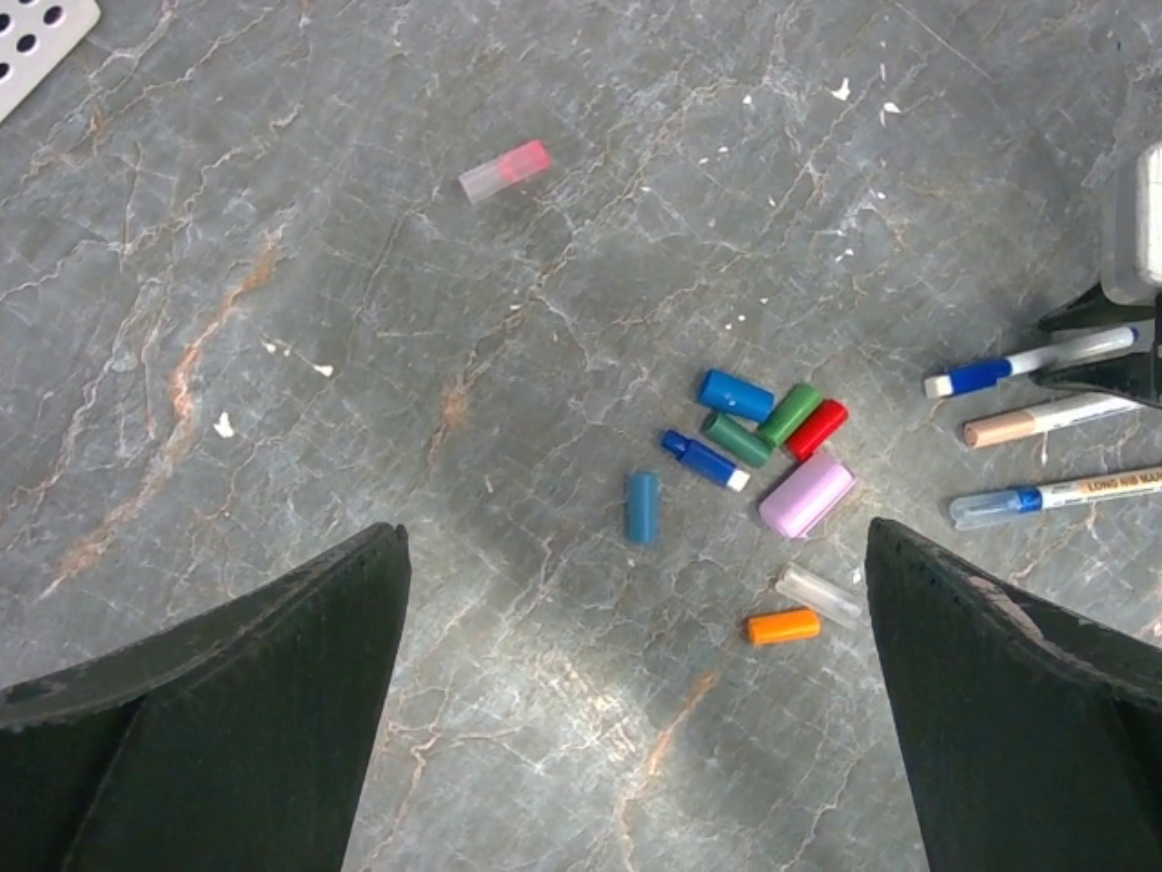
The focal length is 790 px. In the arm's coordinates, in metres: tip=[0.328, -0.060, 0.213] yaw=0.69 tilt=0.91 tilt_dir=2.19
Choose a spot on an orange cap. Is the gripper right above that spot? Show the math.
Orange cap: at (788, 625)
Where the gripper would land: (595, 491)
Error right in the picture ~ 0.087 m
Error up in the picture ~ -0.061 m
Picture right, in the arm's axes = (cos(yaw), sin(yaw)) = (cos(0.69), sin(0.69)) = (0.771, 0.637)
Picture up, in the arm's axes = (-sin(yaw), cos(yaw)) = (-0.637, 0.771)
Move = error right * picture right + error up * picture up = 0.087 * (0.771, 0.637) + (-0.061) * (-0.637, 0.771) = (0.106, 0.008) m
Target = tip + move = (0.328, -0.060) + (0.106, 0.008) = (0.434, -0.052) m
Length of the move = sqrt(0.106**2 + 0.008**2) = 0.106 m
Lined up (within 0.02 m)? 0.106 >= 0.02, so no
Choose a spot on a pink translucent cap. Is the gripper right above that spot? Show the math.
Pink translucent cap: at (505, 171)
Where the gripper would land: (595, 491)
Error right in the picture ~ -0.038 m
Error up in the picture ~ 0.138 m
Picture right, in the arm's axes = (cos(yaw), sin(yaw)) = (cos(0.69), sin(0.69)) = (0.771, 0.637)
Picture up, in the arm's axes = (-sin(yaw), cos(yaw)) = (-0.637, 0.771)
Move = error right * picture right + error up * picture up = -0.038 * (0.771, 0.637) + 0.138 * (-0.637, 0.771) = (-0.117, 0.082) m
Target = tip + move = (0.328, -0.060) + (-0.117, 0.082) = (0.211, 0.022) m
Length of the move = sqrt((-0.117)**2 + 0.082**2) = 0.143 m
Lined up (within 0.02 m)? 0.143 >= 0.02, so no
